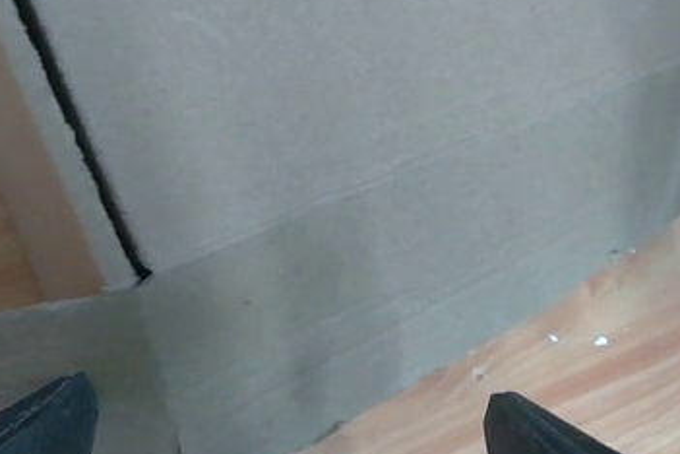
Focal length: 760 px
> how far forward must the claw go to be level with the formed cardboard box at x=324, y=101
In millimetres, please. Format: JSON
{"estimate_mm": 57}
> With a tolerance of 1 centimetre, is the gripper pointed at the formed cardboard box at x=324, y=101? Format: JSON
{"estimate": false}
